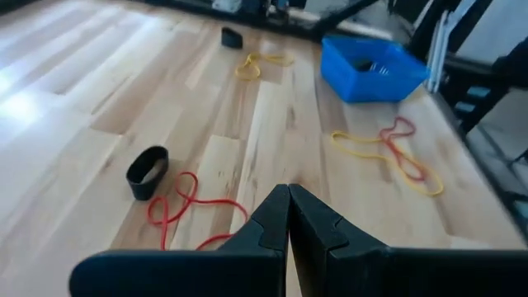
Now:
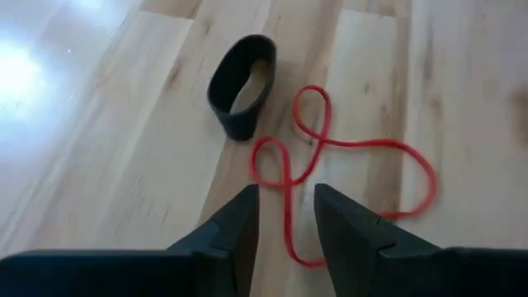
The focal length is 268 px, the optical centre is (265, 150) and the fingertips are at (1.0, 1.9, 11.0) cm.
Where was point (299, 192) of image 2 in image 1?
[171, 226]
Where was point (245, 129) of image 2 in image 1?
[146, 194]
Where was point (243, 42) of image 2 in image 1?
[151, 148]
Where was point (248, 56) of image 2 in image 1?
[153, 156]
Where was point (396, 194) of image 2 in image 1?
[228, 226]
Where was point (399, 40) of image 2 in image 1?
[240, 150]
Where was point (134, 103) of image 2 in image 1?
[78, 179]
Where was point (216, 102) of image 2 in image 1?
[131, 178]
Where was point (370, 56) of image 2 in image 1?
[223, 158]
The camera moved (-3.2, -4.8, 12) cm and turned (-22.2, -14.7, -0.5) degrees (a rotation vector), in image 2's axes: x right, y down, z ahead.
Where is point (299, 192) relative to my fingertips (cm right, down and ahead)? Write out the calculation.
Match in image 1: (171, 226)
Lens distortion: small
Corrected for the turn = (171, 226) rotated by (22.2, 14.7, 0.5) degrees = (246, 118)
Disparity in y = 118 − 192 = -74 px
Pixels from centre = 118 − 150 = -32 px
Depth = (focal length × move down − pixels from centre × move ahead) / disparity = (268 × (-4.8) − (-32) × 12) / (-74) = (-1286.4 − (-384)) / (-74) = -902.4 / (-74) = 12.2 cm
Right of the camera = (x − centre x) × depth / focal length = (299 − 265) × 12.2 / 268 = 1.5 cm
Down from the camera = (y − centre y) × depth / focal length = (192 − 150) × 12.2 / 268 = 1.9 cm
Offset = (right, down, depth) − fingertips = (1.5, 1.9, 12.2) − (1.0, 1.9, 11.0) = (0.5, 0.0, 1.2) cm
Between the fingers? maybe
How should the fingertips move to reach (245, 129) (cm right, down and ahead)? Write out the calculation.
Match in image 1: (146, 194)
Lens distortion: small
Corrected for the turn = (146, 194) rotated by (22.2, 14.7, 0.5) degrees = (221, 88)
Disparity in y = 88 − 129 = -41 px
Pixels from centre = 88 − 150 = -62 px
Depth = (focal length × move down − pixels from centre × move ahead) / disparity = (268 × (-4.8) − (-62) × 12) / (-41) = (-1286.4 − (-744)) / (-41) = -542.4 / (-41) = 13.2 cm
Right of the camera = (x − centre x) × depth / focal length = (245 − 265) × 13.2 / 268 = -1.0 cm
Down from the camera = (y − centre y) × depth / focal length = (129 − 150) × 13.2 / 268 = -1.0 cm
Offset = (right, down, depth) − fingertips = (-1.0, -1.0, 13.2) − (1.0, 1.9, 11.0) = (-2.0, -2.9, 2.2) cm
Between the fingers? no
